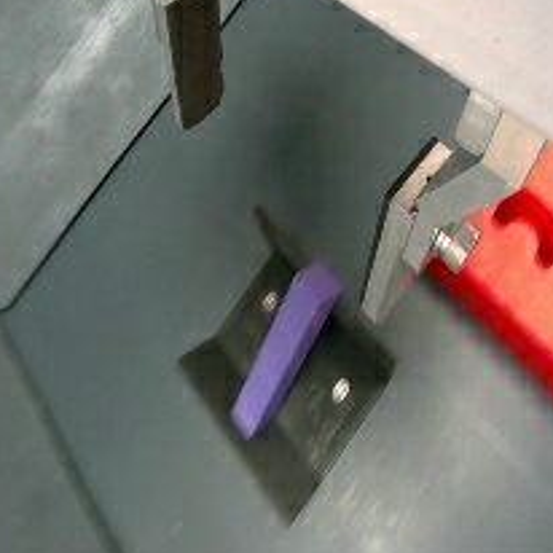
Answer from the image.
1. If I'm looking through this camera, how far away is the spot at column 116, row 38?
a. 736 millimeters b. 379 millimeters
b
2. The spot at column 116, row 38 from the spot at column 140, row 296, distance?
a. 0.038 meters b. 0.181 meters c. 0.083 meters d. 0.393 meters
b
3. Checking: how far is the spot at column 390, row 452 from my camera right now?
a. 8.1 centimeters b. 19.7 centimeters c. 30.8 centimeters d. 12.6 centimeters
c
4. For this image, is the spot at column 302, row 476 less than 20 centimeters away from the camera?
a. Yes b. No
b
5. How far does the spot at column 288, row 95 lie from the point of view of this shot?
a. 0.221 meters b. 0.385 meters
b
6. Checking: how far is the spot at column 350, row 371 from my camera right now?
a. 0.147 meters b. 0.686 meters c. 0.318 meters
c
